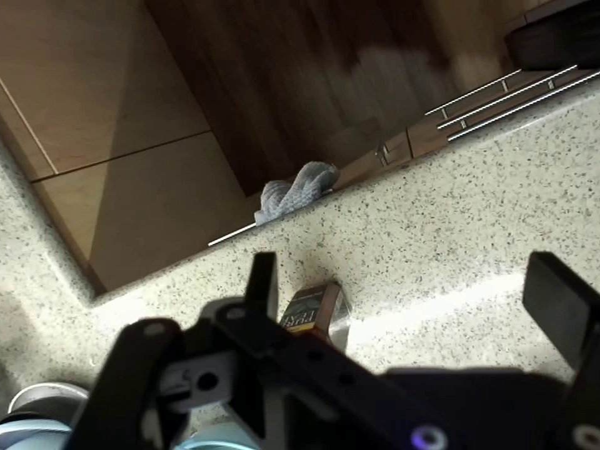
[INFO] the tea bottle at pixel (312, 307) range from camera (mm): 499
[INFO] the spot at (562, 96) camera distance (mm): 461
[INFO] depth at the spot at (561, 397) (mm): 87
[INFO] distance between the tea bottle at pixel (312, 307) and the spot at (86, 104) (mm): 615
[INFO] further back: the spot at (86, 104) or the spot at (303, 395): spot at (86, 104)
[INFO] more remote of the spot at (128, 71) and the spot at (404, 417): spot at (128, 71)
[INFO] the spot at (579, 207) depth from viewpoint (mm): 480
